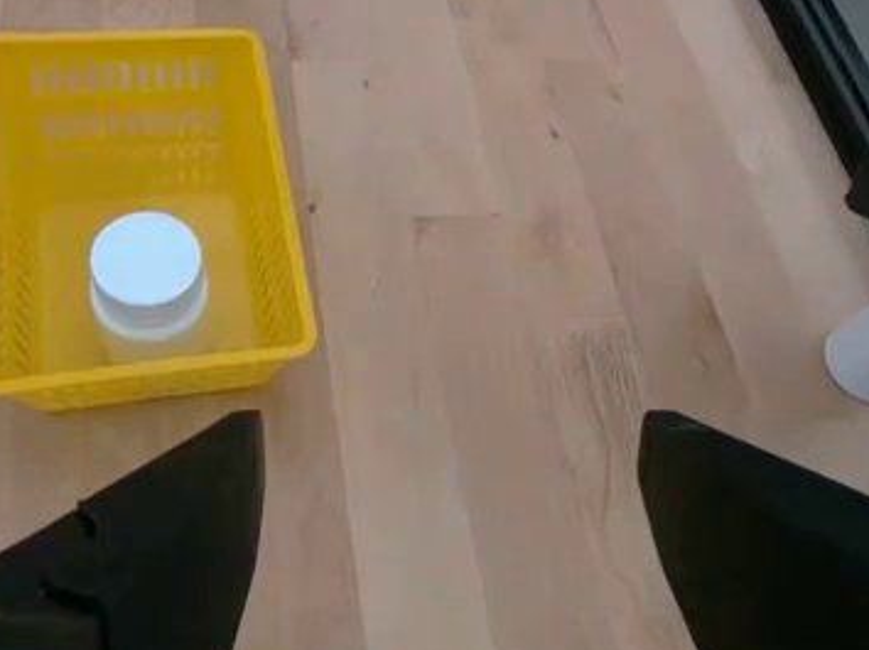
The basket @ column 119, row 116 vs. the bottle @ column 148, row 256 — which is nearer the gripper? the bottle
